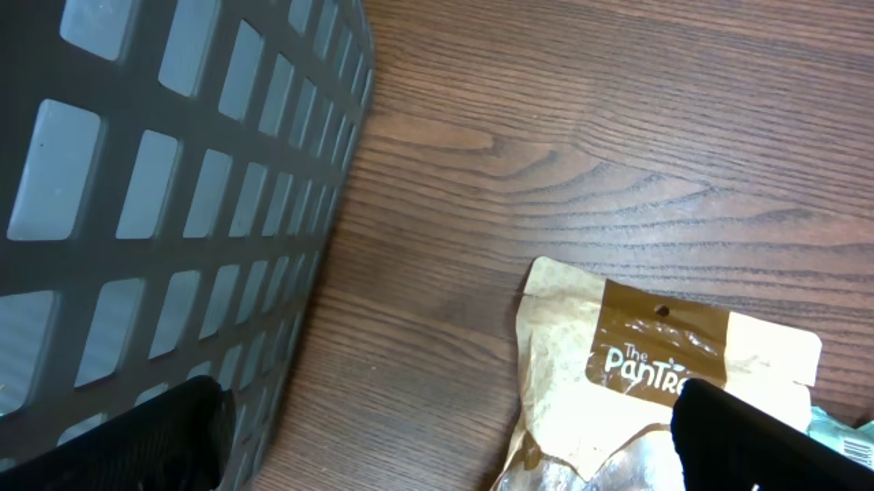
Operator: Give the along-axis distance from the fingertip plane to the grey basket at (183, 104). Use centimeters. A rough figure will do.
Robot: 5 centimeters forward.
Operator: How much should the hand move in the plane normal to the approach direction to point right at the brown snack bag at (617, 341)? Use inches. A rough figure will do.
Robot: Go 4 inches to the right and 3 inches down.
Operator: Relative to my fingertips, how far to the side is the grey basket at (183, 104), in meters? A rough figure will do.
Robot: 0.06 meters to the left, roughly.
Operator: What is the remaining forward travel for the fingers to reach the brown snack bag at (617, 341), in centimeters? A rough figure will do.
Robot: 12 centimeters ahead.
